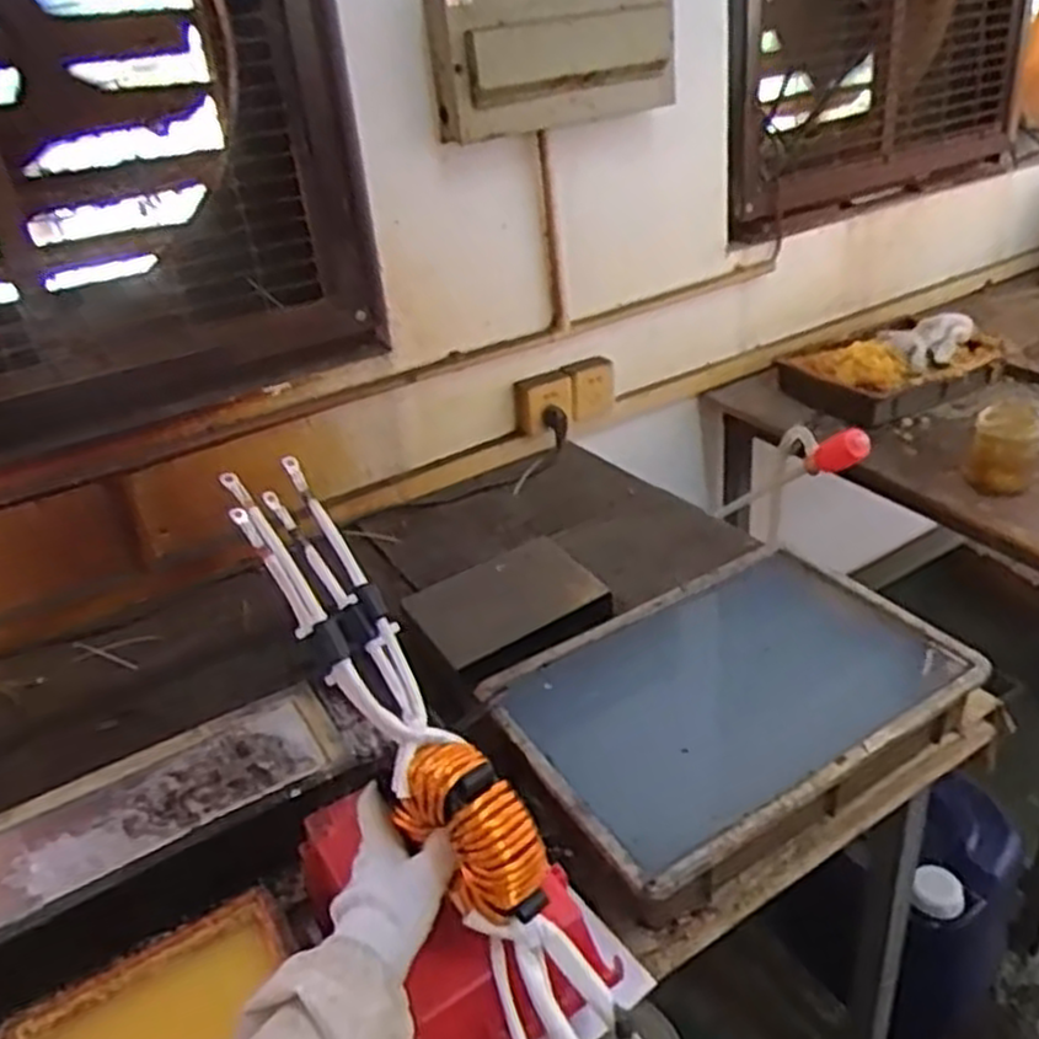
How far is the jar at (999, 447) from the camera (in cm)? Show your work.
Edges: (1005, 399), (1005, 496)
Real size ≈ 14.3 cm
Size in the image = 496 - 399 = 97 px
Focal length ≈ 910 px
Distance = focal length * real size / size in the image = 910 * 14.3 / 97 = 134.2 cm
